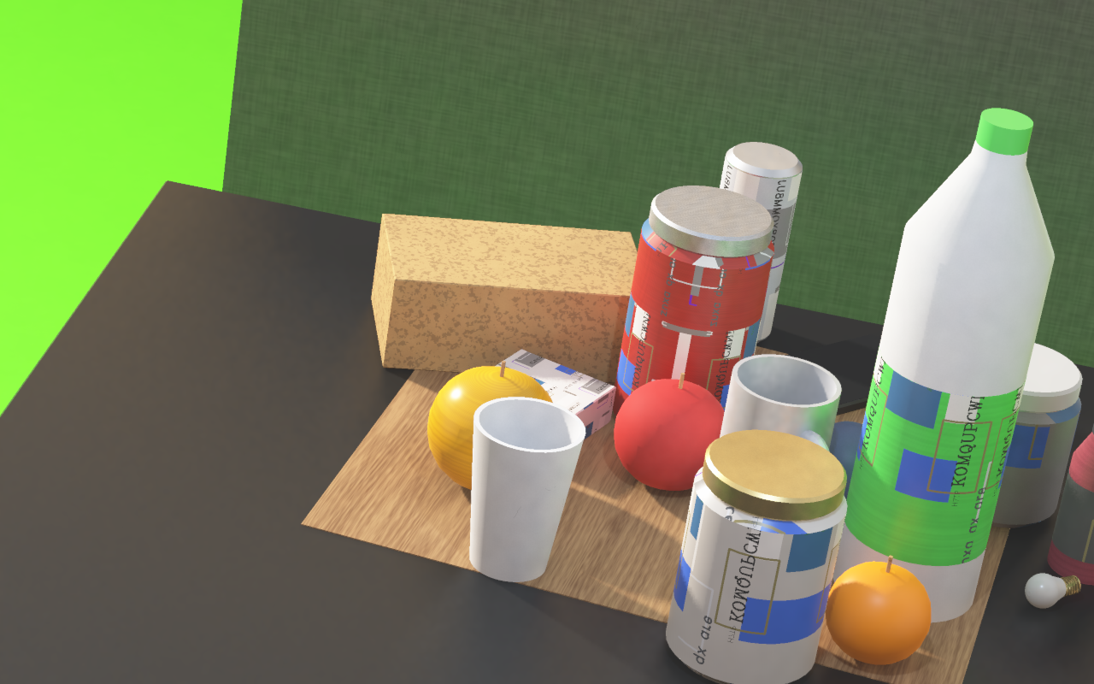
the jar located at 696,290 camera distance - 2.02 m
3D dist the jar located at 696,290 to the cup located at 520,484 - 0.22 m
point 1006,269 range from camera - 1.83 m
